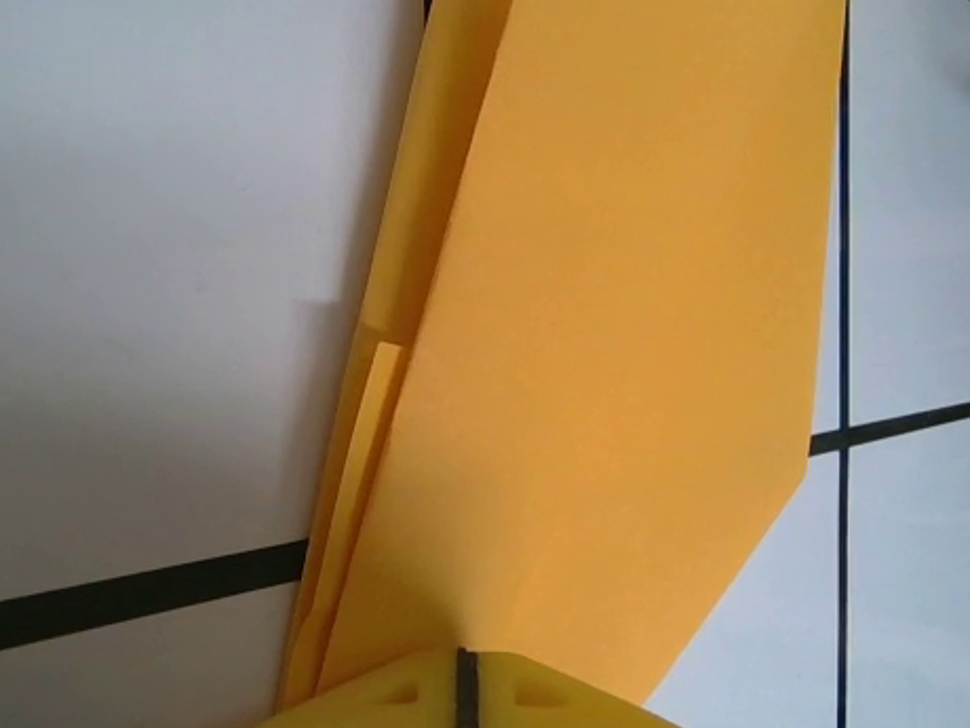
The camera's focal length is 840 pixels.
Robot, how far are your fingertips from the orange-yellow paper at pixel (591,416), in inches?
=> About 1.5 inches from the orange-yellow paper.
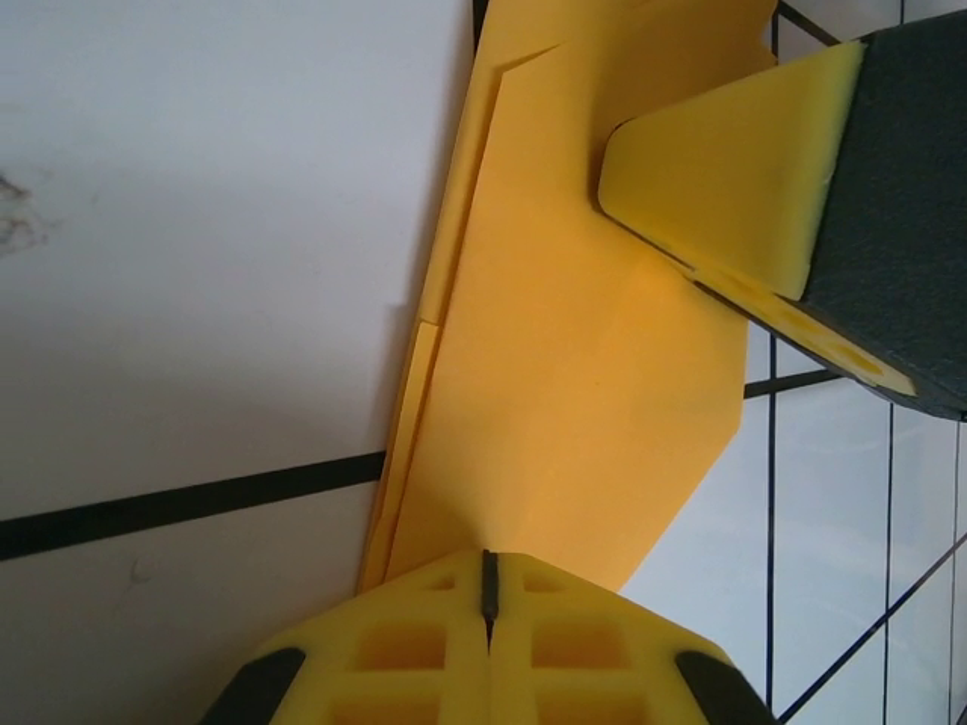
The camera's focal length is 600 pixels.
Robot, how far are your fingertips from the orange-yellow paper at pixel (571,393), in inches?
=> About 1.4 inches from the orange-yellow paper.
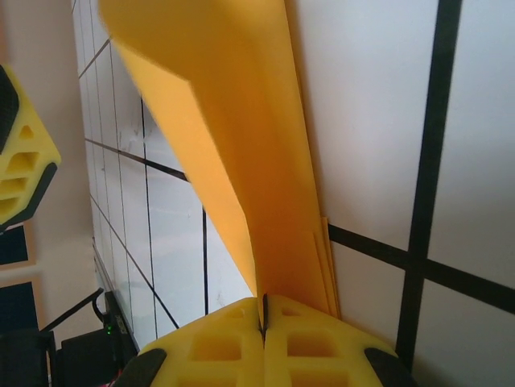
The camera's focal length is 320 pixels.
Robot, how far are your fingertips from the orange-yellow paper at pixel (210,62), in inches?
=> About 2.8 inches from the orange-yellow paper.
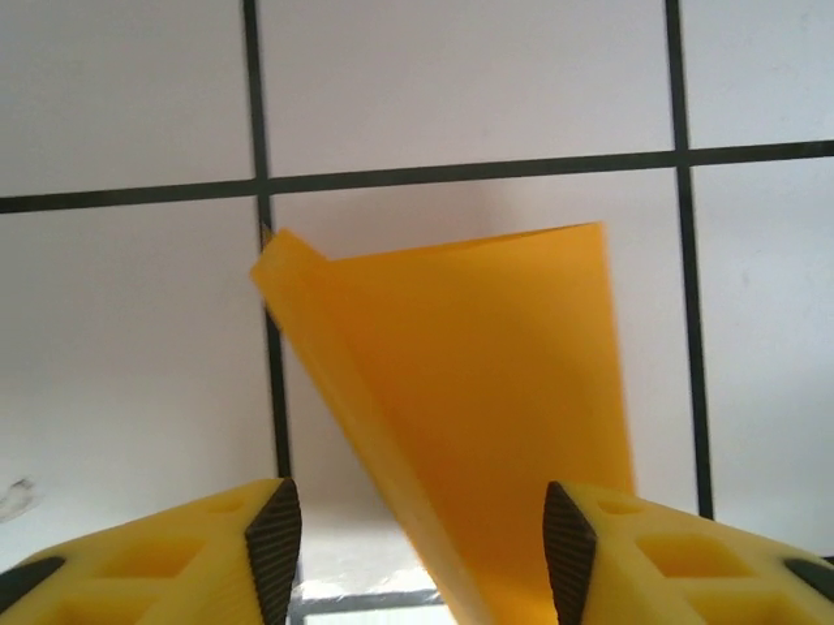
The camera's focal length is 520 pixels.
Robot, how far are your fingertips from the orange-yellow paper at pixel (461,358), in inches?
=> About 1.5 inches from the orange-yellow paper.
